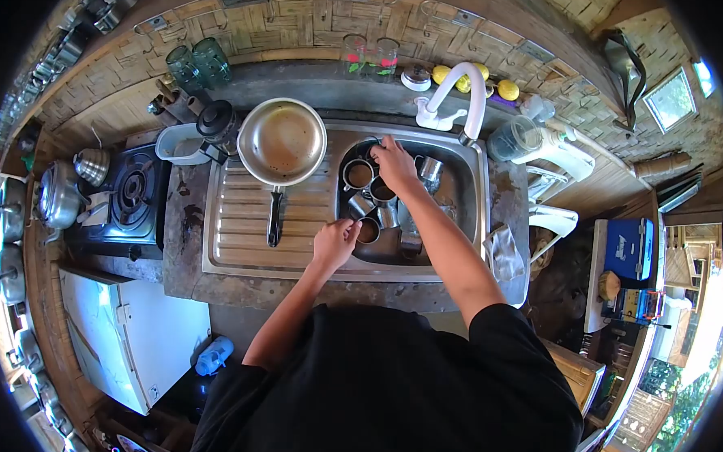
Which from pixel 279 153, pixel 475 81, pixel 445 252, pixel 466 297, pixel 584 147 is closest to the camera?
pixel 475 81

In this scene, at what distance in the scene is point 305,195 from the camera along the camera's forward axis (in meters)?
0.59

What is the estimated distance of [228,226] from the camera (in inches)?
21.49

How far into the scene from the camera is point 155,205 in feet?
1.73

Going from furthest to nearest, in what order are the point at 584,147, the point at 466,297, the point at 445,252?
the point at 584,147, the point at 445,252, the point at 466,297

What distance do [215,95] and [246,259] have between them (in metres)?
0.41

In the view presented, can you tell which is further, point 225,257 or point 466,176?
point 466,176

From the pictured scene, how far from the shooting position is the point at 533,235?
130.0 cm

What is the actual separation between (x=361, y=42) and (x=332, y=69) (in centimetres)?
9.1

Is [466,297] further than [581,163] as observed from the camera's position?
No

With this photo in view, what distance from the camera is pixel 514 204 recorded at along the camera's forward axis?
0.63 meters

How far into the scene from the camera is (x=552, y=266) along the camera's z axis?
5.064ft

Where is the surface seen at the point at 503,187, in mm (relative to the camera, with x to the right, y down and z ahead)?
(405, -113, 627)

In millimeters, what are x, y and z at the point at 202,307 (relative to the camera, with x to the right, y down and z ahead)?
(-917, 458, 1164)

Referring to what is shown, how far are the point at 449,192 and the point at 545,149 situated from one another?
386 millimetres

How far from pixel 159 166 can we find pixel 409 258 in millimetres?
772

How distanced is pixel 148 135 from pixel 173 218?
0.35 meters

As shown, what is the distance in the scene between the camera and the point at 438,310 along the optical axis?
0.58 metres

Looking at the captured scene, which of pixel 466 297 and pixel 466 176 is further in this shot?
pixel 466 176

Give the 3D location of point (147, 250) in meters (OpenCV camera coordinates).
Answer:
(-0.857, 0.088, 0.718)

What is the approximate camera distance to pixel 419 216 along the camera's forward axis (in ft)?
1.46

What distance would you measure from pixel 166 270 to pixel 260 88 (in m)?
0.53

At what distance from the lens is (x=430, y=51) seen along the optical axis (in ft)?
1.48
